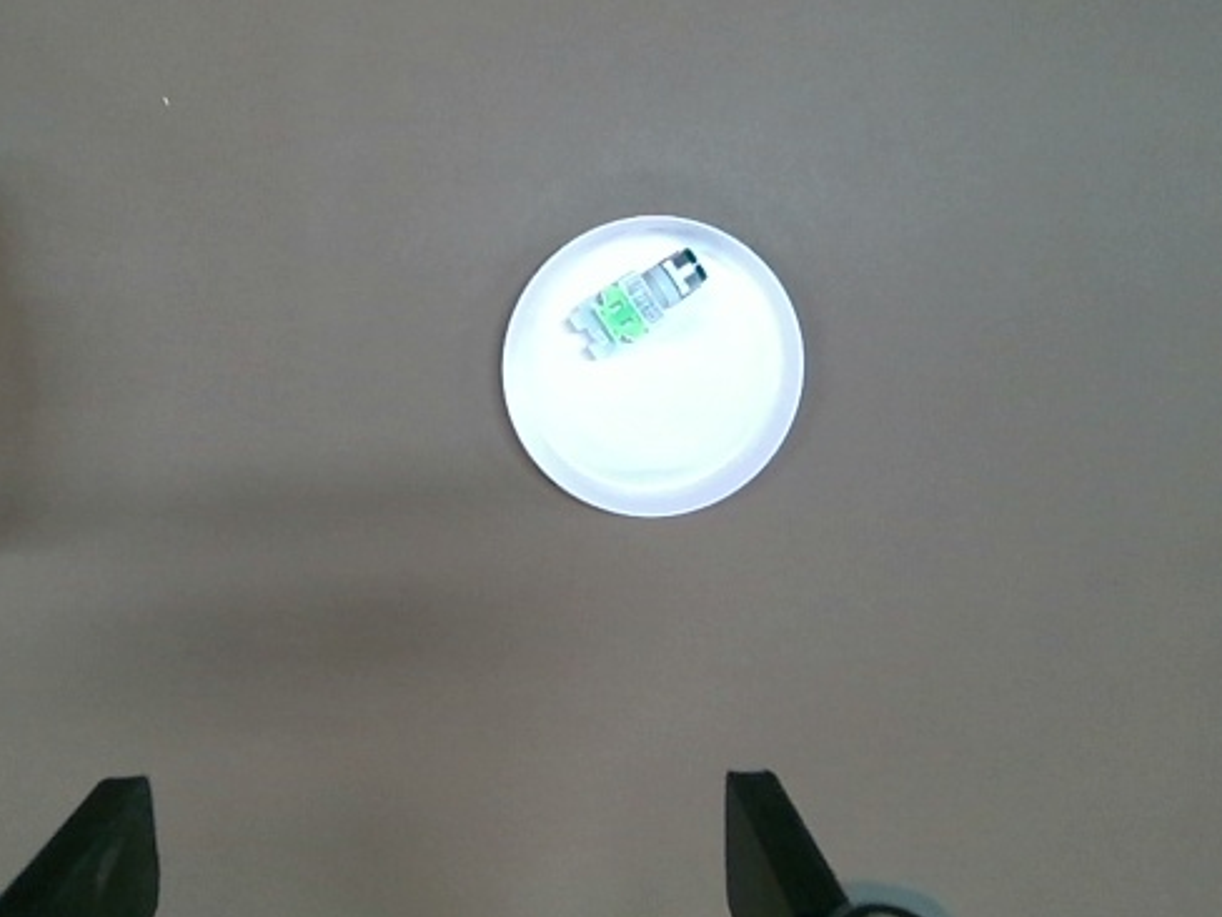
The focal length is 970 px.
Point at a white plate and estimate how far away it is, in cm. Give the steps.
Pixel: (667, 424)
Endpoints: (504, 365), (802, 365)
Apparent span = 802 - 504 = 298 px
Real span ~ 18.3 cm
Depth = focal length * real span / apparent span = 970 * 18.3 / 298 = 59.6 cm
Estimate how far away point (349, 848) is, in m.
0.65
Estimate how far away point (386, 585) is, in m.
0.63
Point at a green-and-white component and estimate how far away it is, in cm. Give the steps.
Pixel: (624, 311)
Endpoints: (587, 337), (697, 263)
Apparent span = sqrt((697 - 587)**2 + (337 - 263)**2) = 133 px
Real span ~ 7.8 cm
Depth = focal length * real span / apparent span = 970 * 7.8 / 133 = 56.9 cm
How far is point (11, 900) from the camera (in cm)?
11.6
